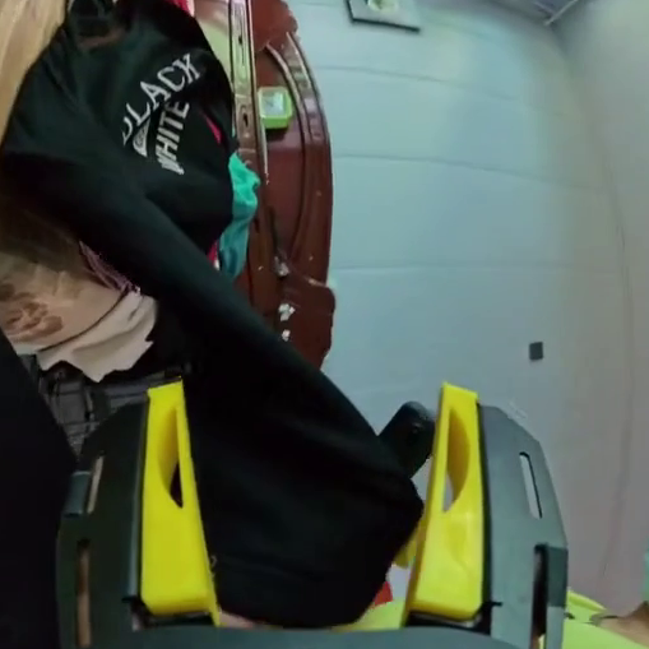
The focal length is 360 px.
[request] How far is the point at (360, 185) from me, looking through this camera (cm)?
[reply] roughly 216.7 cm
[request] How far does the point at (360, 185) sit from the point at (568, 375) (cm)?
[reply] roughly 201.4 cm
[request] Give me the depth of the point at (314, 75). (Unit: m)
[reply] roughly 2.141 m
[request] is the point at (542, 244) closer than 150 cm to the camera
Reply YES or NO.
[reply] NO
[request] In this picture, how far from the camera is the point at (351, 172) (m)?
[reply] roughly 2.161 m
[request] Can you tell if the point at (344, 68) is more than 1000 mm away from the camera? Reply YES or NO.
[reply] YES
